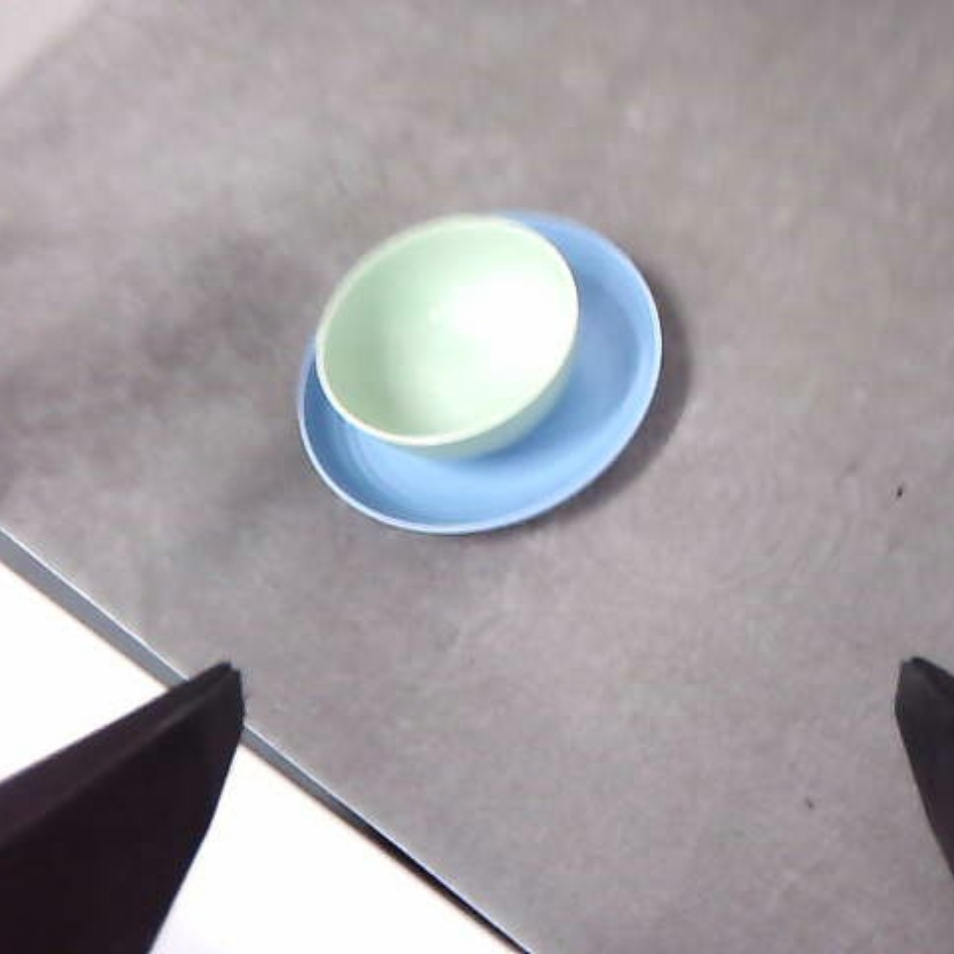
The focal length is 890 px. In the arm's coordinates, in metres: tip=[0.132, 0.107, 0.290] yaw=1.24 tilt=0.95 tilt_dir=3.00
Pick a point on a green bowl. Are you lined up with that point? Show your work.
Green bowl: pixel (448, 328)
Spot straight below the gripper: (741, 916)
Error right in the image ≈ -0.130 m
Error up in the image ≈ 0.290 m
Image right, in the arm's axes = (cos(yaw), sin(yaw)) = (cos(1.24), sin(1.24)) = (0.325, 0.946)
Image up, in the arm's axes = (-sin(yaw), cos(yaw)) = (-0.946, 0.325)
Move = error right × image right + error up × image up = -0.130 × (0.325, 0.946) + 0.290 × (-0.946, 0.325) = (-0.317, -0.029) m
New position = tip + move = (0.132, 0.107) + (-0.317, -0.029) = (-0.185, 0.078) m
Length of the move = √((-0.317)² + (-0.029)²) = 0.318 m
Lined up (within 0.02 m)? 0.318 ≥ 0.02, so no
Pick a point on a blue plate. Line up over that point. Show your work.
Blue plate: pixel (607, 380)
Spot straight below the gripper: (741, 916)
Error right in the image ≈ -0.043 m
Error up in the image ≈ 0.249 m
Image right, in the arm's axes = (cos(yaw), sin(yaw)) = (cos(1.24), sin(1.24)) = (0.325, 0.946)
Image up, in the arm's axes = (-sin(yaw), cos(yaw)) = (-0.946, 0.325)
Move = error right × image right + error up × image up = -0.043 × (0.325, 0.946) + 0.249 × (-0.946, 0.325) = (-0.250, 0.040) m
New position = tip + move = (0.132, 0.107) + (-0.250, 0.040) = (-0.118, 0.147) m
Length of the move = √((-0.250)² + 0.040²) = 0.253 m
Lined up to begin with (within 0.02 m)? 0.253 ≥ 0.02, so no
